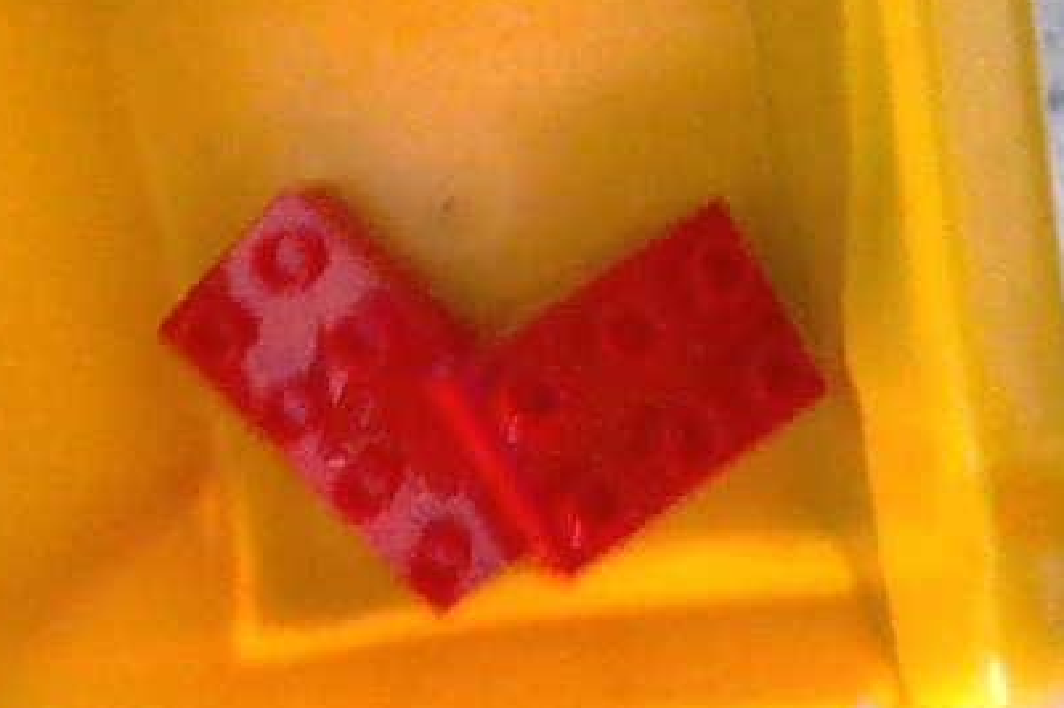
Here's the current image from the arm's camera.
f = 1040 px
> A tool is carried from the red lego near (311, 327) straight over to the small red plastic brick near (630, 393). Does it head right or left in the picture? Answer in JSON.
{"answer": "right"}
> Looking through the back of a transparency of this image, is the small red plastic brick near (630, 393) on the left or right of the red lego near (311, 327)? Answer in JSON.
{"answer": "left"}
